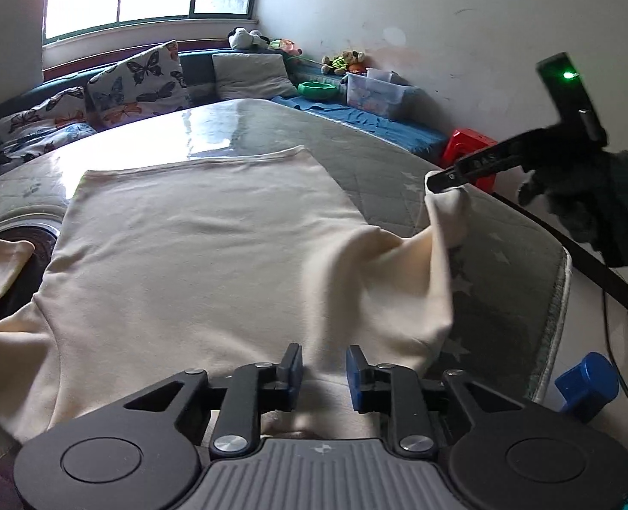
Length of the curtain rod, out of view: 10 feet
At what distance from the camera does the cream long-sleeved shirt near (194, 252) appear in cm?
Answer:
22.0 cm
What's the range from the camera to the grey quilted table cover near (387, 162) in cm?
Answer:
42.7 cm
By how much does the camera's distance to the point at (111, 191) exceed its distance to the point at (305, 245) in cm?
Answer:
4.0 cm
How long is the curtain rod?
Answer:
The curtain rod is 10 feet long.
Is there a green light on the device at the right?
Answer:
Yes, it's lit green.
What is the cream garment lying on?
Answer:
A grey quilted surface with stars.
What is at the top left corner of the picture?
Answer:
It is a window.
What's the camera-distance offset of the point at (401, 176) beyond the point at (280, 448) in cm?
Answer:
33.6 cm
